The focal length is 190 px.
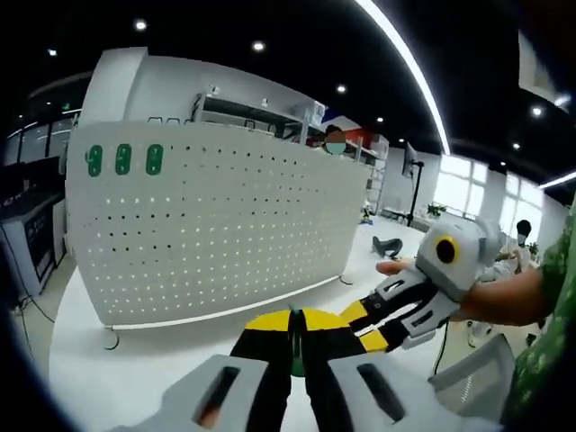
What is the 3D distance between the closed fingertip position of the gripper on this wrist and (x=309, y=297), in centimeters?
40.4

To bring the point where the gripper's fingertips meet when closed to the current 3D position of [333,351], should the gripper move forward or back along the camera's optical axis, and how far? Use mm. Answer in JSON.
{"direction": "back", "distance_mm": 65}

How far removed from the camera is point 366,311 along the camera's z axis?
0.15 meters

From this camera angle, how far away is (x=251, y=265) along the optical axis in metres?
0.38

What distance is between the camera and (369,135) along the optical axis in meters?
4.53

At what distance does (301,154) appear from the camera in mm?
369

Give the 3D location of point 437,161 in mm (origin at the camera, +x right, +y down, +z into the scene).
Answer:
(4296, -1750, 4240)

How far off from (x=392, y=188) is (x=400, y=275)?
5405 millimetres

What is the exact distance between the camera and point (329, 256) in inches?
21.50

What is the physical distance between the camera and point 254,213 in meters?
0.35

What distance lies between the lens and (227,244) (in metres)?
0.33

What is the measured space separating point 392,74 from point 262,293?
340.1 cm

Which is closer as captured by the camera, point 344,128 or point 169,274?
point 169,274

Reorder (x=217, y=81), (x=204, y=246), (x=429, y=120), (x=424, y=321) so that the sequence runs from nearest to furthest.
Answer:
(x=424, y=321)
(x=204, y=246)
(x=217, y=81)
(x=429, y=120)

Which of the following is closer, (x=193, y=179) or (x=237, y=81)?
(x=193, y=179)

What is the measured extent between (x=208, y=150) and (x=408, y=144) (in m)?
1.99

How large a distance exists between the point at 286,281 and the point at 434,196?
5760mm

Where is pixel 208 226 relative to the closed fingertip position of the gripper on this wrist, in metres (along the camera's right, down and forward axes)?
(-0.140, -0.041, 0.173)

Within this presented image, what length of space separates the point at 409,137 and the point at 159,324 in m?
6.03

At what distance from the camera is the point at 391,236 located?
1.25m

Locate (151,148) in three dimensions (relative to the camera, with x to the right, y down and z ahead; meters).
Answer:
(-0.202, -0.103, 0.201)

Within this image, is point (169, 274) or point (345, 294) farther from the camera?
point (345, 294)

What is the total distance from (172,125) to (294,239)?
1.113 feet

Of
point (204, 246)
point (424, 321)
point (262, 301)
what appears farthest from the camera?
point (262, 301)

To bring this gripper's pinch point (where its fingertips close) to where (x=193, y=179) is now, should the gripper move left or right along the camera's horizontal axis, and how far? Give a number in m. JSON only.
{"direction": "left", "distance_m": 0.150}

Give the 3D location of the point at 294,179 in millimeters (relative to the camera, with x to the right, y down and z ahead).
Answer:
(3, -83, 380)

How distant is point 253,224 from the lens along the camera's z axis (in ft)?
1.16
